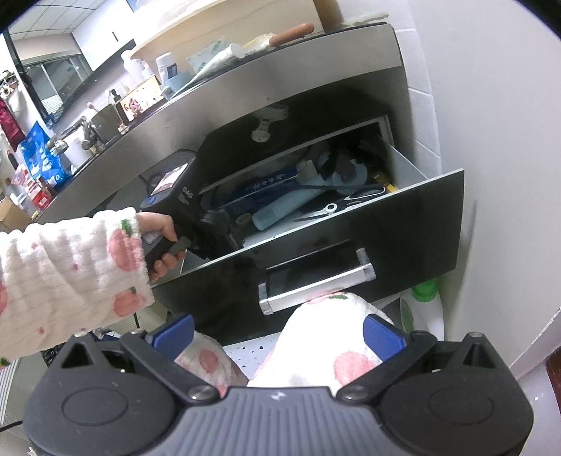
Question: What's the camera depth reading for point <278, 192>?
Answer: Approx. 560 millimetres

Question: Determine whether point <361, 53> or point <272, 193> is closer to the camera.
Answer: Point <361, 53>

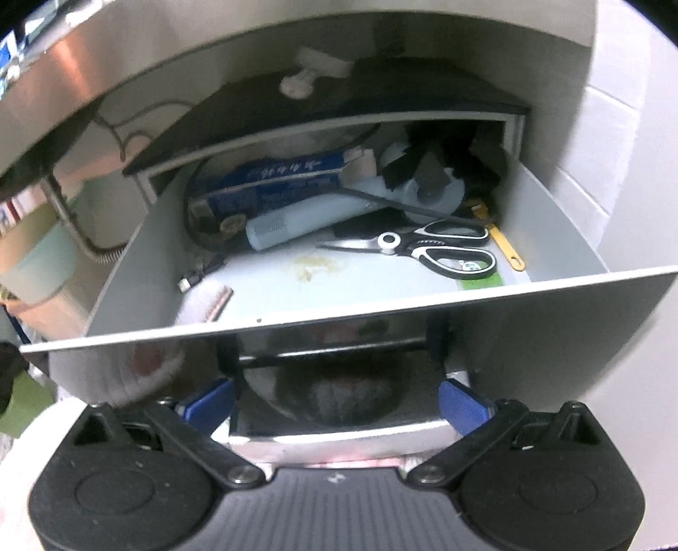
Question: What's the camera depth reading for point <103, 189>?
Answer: Approx. 654 millimetres

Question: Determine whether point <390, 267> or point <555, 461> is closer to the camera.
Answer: Point <555, 461>

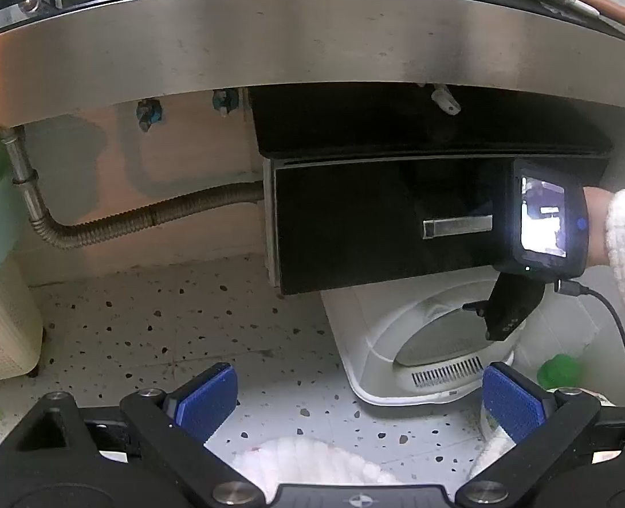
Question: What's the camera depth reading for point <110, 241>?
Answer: Approx. 979 millimetres

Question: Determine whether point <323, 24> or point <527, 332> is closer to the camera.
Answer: Point <323, 24>

